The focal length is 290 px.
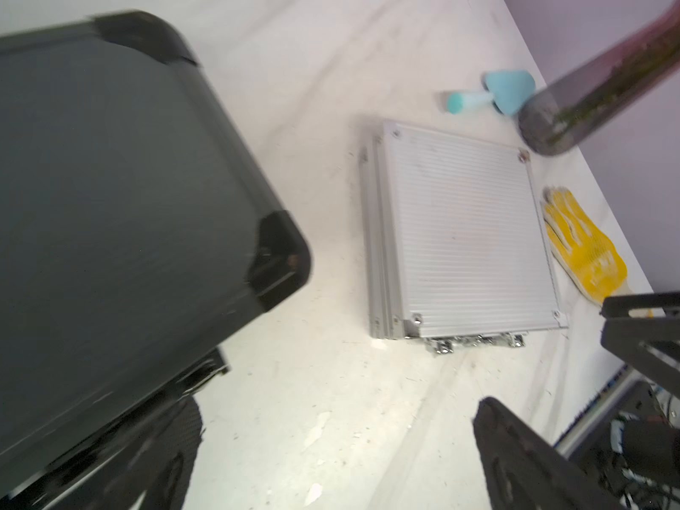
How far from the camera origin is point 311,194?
0.315 m

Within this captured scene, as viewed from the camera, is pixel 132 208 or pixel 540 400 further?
pixel 540 400

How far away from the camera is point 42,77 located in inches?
6.47

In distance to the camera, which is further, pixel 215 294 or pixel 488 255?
pixel 488 255

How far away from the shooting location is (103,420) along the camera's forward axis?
5.64 inches

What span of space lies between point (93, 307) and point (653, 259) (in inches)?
31.43

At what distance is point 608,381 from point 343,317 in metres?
0.408

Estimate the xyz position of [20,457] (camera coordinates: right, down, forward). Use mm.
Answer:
(-144, 85, 131)

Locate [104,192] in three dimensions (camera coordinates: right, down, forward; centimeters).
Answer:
(-13.3, -3.3, 16.3)

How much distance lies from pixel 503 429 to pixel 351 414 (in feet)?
0.734

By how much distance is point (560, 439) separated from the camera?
355 mm

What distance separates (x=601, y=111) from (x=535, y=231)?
8.62 inches

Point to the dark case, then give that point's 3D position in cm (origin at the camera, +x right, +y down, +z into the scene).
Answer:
(74,199), at (-14.5, -2.8, 15.8)

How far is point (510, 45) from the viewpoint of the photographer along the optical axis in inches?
20.10

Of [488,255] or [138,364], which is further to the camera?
[488,255]

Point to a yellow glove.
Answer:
(580, 252)

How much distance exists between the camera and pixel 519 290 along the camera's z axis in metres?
0.301

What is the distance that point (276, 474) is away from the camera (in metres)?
0.247

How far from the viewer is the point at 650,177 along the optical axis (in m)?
0.487
